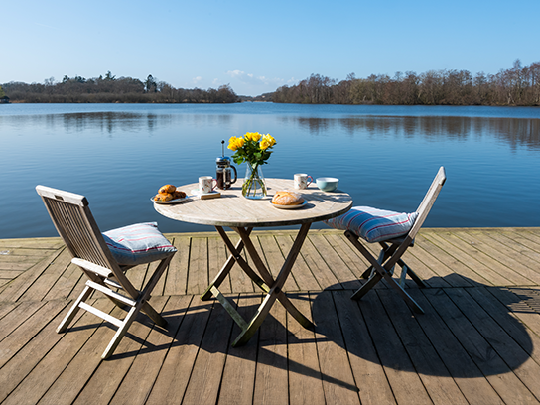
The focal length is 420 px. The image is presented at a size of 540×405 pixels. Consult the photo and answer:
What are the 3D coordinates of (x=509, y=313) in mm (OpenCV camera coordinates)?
(1546, 717, 2803)

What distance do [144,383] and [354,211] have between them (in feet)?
5.69

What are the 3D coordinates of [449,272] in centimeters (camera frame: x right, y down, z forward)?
(145, 57, 350)

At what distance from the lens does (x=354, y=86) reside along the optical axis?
74312mm

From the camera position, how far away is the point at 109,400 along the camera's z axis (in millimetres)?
1865

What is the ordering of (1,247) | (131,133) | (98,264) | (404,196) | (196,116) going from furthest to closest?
(196,116)
(131,133)
(404,196)
(1,247)
(98,264)

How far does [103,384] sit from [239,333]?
0.81 metres

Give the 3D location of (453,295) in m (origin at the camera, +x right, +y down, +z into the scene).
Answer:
(1.30, 0.66, 3.06)

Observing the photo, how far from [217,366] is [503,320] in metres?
1.82

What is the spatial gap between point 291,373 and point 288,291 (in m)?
0.99

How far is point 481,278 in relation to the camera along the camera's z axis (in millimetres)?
3386

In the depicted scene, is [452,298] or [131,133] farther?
[131,133]

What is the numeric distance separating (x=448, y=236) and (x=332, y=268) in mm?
1674

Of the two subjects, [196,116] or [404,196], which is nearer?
[404,196]

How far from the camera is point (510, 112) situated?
41435 mm

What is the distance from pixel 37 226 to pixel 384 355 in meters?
5.99

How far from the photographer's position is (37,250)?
3.83m

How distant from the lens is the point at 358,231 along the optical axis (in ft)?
9.12

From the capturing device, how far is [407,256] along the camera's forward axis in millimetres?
3822

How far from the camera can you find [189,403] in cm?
186

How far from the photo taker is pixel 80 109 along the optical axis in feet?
159

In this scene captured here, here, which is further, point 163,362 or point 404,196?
point 404,196

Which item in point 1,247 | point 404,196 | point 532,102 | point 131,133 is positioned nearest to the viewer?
point 1,247
